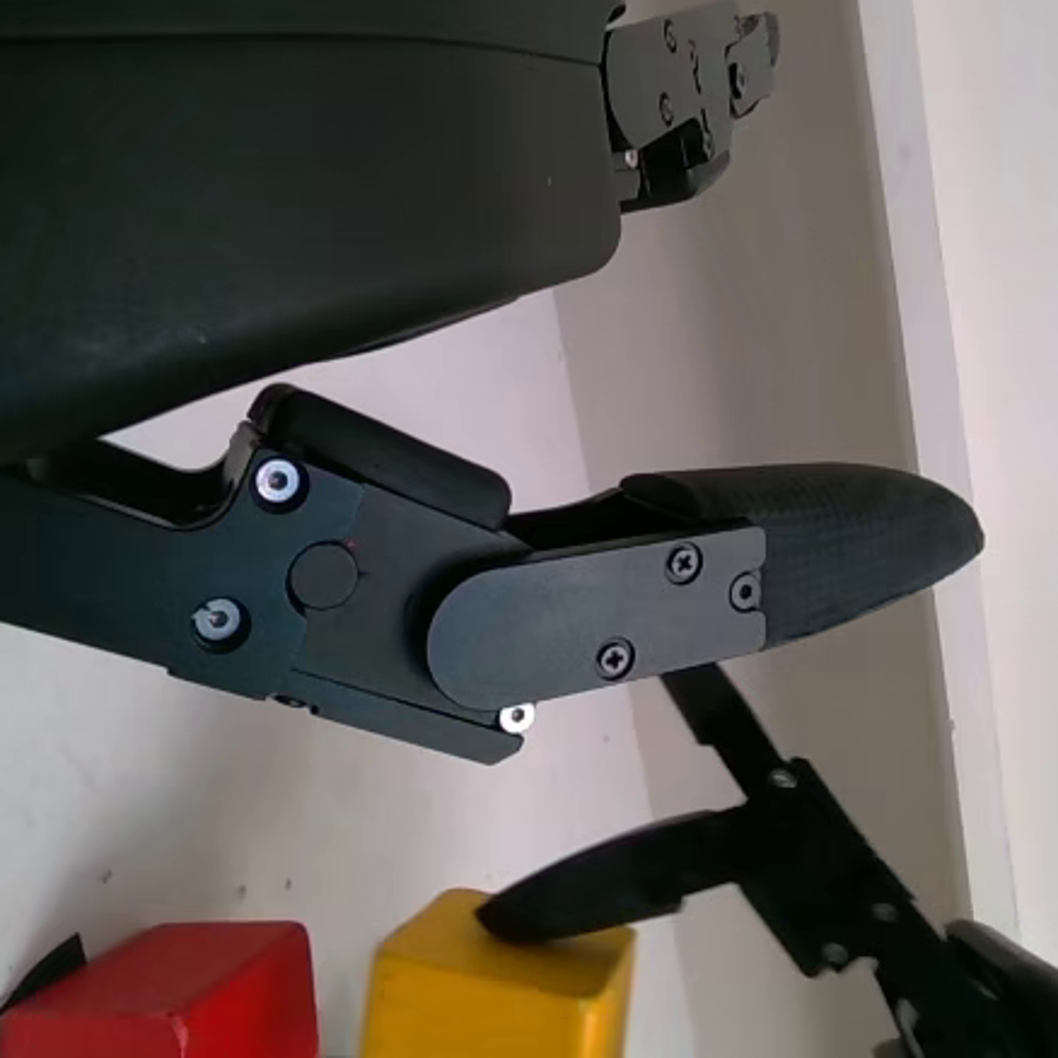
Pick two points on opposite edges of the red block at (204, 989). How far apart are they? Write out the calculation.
Real size ≈ 6.1 cm
Opposite edges: (15, 989), (315, 989)
Size in pixels = 315 - 15 = 300 px
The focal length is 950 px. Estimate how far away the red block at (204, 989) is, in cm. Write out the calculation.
Depth = focal length * real size / size in pixels = 950 * 6.1 / 300 = 19.3 cm
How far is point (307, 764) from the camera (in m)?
0.28
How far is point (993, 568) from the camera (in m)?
0.49
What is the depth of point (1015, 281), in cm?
44.5
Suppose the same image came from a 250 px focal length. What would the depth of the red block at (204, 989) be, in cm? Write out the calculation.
Depth = focal length * real size / size in pixels = 250 * 6.1 / 300 = 5.1 cm
